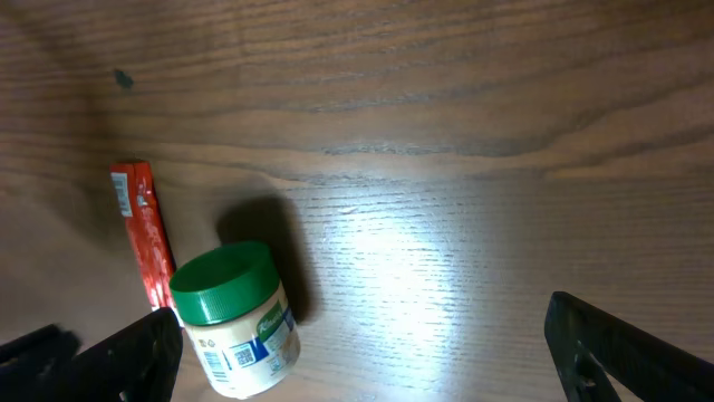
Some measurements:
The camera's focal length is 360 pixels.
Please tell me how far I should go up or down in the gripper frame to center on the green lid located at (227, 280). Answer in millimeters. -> 60 mm down.
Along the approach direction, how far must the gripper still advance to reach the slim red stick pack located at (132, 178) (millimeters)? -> 172 mm.
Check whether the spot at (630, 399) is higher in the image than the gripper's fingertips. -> No.
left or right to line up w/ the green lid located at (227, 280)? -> Left.
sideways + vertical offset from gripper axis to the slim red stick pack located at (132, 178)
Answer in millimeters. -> 163 mm to the left and 24 mm down.
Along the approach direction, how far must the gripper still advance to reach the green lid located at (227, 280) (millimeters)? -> 100 mm.
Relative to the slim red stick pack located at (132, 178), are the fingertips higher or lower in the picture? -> Lower.
